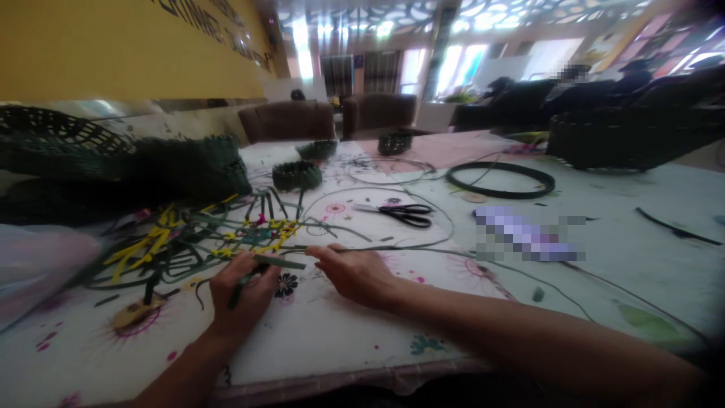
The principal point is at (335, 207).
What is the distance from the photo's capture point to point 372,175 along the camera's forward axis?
0.640 metres

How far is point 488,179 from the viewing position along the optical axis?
0.570 meters

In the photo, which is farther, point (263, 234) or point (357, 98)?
point (357, 98)

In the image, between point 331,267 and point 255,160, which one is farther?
point 255,160

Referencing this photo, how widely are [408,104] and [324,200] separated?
160.7cm

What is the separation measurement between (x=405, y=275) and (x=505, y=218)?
281 millimetres

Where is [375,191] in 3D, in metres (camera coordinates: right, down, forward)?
(0.124, -0.064, 0.541)

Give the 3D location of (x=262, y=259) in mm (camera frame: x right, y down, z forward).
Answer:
(-81, 76, 196)

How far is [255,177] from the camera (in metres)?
0.724

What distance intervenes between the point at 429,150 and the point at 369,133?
816 millimetres

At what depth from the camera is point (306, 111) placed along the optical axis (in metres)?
1.351

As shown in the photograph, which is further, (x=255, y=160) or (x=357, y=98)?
(x=357, y=98)

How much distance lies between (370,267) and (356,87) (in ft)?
18.971

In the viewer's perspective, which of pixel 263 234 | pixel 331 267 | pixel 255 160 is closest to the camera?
pixel 331 267

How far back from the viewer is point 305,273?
12.38 inches

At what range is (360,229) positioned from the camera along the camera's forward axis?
0.397 metres

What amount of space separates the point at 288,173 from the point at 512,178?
709 millimetres

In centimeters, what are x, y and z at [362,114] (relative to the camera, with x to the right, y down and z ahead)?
(22.7, -101.1, 143.9)

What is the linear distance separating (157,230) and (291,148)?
75.6 centimetres

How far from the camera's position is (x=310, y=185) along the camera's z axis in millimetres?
560

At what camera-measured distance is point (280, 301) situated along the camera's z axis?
0.273m

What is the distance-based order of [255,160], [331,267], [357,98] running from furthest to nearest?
[357,98] → [255,160] → [331,267]

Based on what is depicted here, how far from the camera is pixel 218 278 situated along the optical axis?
0.686ft
